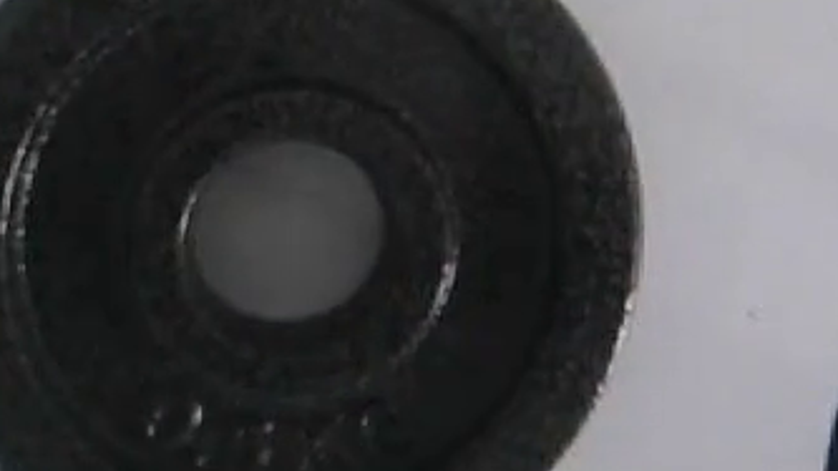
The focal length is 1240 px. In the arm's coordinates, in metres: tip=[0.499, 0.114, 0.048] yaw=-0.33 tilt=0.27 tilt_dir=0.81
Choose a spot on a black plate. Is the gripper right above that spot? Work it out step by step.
Black plate: at (278, 235)
Where the gripper would land: (330, 307)
Offset right in the picture: about -0.006 m
Offset up in the picture: about 0.008 m
Picture right, in the arm's axes = (cos(yaw), sin(yaw)) = (cos(-0.33), sin(-0.33)) = (0.946, -0.324)
Picture up, in the arm's axes = (-sin(yaw), cos(yaw)) = (0.324, 0.946)
Move = offset right * picture right + offset up * picture up = -0.006 * (0.946, -0.324) + 0.008 * (0.324, 0.946) = (-0.003, 0.010) m
New position = tip + move = (0.499, 0.114) + (-0.003, 0.010) = (0.496, 0.124) m
Length of the move = sqrt((-0.003)^2 + 0.010^2) = 0.010 m
Lined up (within 0.02 m)? 0.010 < 0.02, so yes
